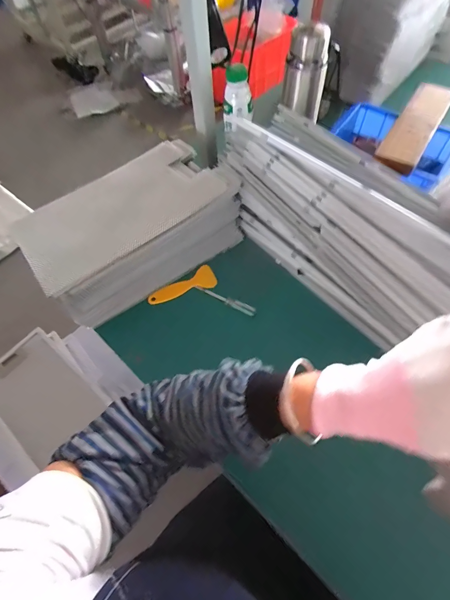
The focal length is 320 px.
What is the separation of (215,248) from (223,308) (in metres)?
0.12

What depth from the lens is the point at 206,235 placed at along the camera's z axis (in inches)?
24.02

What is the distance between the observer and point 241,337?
68.7 centimetres

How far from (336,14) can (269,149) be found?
19.57 inches

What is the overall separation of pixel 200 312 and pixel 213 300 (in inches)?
1.30

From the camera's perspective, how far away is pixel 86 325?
22.16 inches

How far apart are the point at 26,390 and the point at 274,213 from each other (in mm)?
852

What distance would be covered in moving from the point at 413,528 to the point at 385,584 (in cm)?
8.7

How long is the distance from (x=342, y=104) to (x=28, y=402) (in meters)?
1.22

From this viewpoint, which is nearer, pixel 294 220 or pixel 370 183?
pixel 370 183

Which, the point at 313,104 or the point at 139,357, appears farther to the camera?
the point at 313,104

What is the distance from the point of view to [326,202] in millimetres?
523

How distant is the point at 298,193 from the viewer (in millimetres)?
550

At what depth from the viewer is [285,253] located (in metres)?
0.60

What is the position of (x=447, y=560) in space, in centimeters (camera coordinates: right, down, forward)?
(30.7, 35.9, 44.2)

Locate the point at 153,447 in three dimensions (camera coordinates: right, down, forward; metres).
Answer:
(-0.061, 0.127, 0.274)

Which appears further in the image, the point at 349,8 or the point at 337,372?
the point at 349,8

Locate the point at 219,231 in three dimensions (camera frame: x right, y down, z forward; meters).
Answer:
(-0.011, -0.133, 0.624)

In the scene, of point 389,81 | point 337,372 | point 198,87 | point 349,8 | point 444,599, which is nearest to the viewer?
point 337,372

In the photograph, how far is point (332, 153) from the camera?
0.52m

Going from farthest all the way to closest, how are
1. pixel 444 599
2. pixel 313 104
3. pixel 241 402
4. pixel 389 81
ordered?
pixel 389 81 > pixel 313 104 > pixel 444 599 > pixel 241 402

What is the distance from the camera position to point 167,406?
29.8 centimetres

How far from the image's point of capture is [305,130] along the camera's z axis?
528 mm
